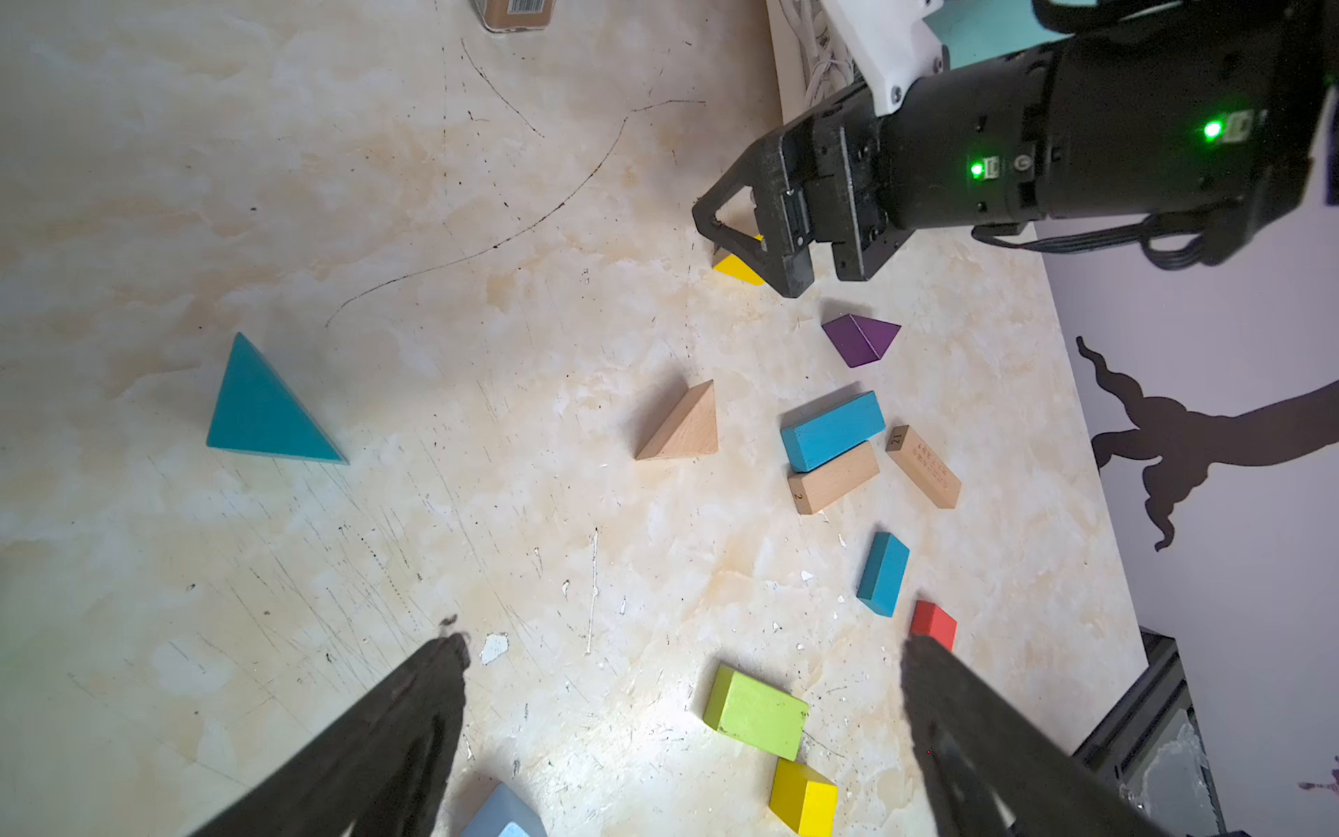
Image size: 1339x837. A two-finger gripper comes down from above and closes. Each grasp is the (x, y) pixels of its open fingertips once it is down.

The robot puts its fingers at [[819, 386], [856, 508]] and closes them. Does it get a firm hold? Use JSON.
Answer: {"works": true}

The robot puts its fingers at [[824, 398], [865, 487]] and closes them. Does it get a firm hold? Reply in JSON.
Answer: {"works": true}

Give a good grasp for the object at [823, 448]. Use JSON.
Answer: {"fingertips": [[815, 397], [850, 502]]}

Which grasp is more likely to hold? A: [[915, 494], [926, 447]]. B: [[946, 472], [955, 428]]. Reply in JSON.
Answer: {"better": "A", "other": "misses"}

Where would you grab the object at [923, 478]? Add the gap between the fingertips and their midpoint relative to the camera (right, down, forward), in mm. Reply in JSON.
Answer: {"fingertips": [[905, 498], [928, 435]], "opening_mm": 63, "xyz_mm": [202, 50, 388]}

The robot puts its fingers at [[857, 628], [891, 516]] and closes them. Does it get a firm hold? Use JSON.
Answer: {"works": true}

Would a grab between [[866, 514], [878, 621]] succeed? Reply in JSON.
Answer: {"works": false, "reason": "slips"}

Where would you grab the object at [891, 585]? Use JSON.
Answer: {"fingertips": [[859, 629], [900, 527]]}

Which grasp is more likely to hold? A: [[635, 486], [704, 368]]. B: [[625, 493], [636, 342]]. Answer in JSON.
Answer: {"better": "A", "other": "slips"}

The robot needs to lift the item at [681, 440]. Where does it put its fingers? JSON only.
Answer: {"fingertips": [[654, 405], [709, 464]]}

